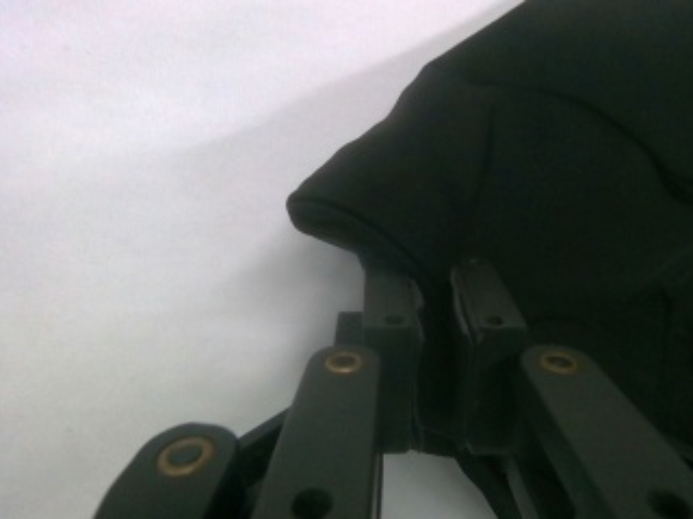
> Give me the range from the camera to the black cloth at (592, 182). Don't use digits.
Six inches.
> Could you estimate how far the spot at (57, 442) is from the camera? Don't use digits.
Four inches.
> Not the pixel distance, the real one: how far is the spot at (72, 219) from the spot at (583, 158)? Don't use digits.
Six inches.
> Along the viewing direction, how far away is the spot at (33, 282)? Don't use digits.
Four inches.
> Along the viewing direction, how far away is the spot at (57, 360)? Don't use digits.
Four inches.
